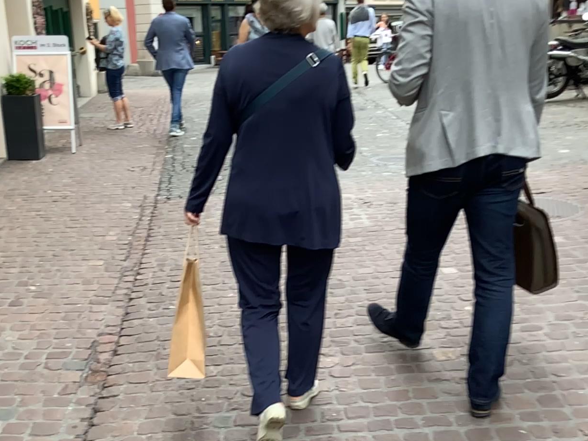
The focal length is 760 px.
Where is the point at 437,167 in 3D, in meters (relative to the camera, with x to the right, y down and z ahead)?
(0.48, -0.18, 2.62)

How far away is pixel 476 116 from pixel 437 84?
0.17m

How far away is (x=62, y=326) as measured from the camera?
3809mm

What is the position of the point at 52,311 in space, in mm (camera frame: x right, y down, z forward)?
(-1284, 482, 3993)

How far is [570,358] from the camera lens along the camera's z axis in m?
3.11

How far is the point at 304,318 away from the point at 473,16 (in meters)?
1.15

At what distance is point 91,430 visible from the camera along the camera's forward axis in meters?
2.82

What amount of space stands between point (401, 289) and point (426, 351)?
0.34m

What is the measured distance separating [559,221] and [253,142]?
10.3ft

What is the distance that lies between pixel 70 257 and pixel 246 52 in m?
2.82

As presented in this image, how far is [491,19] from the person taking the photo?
2487mm

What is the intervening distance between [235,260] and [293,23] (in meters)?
0.79

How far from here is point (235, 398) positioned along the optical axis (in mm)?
3028

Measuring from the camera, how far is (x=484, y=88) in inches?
99.3

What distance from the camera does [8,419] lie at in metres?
2.90

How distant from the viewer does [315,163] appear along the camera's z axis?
95.8 inches

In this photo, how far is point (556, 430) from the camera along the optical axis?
2610mm

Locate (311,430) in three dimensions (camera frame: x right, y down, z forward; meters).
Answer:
(0.06, 0.76, 2.73)
